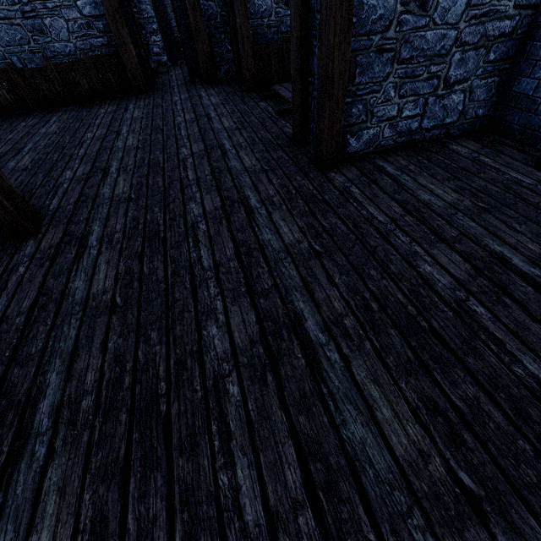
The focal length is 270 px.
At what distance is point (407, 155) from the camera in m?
4.07

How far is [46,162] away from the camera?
5090mm

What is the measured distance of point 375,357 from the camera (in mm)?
1947

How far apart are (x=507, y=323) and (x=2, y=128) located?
35.4 ft

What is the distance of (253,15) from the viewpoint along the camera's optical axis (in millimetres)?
6480

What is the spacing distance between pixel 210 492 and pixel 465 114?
5.72m

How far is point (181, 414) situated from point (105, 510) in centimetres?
57

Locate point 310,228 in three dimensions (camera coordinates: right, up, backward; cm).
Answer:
(45, 47, -304)

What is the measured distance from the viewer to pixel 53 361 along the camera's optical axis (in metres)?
2.15

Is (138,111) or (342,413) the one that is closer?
(342,413)

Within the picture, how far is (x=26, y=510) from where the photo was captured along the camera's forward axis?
4.96 feet

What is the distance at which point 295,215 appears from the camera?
325 cm

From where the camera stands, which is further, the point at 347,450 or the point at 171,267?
the point at 171,267

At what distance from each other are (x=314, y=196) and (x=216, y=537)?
3249mm

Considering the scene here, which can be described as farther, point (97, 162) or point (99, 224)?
point (97, 162)

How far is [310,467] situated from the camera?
1.54 meters

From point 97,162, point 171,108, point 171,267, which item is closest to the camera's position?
point 171,267

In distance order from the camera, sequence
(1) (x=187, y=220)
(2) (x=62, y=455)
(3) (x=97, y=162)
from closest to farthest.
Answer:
(2) (x=62, y=455) → (1) (x=187, y=220) → (3) (x=97, y=162)

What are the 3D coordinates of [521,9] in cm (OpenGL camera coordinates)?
(321, 333, -345)

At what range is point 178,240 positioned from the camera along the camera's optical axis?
10.2 feet

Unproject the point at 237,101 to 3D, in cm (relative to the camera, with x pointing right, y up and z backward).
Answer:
(-83, 428, -686)

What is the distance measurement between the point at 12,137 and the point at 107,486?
8314 millimetres

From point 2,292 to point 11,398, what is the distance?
4.40 feet
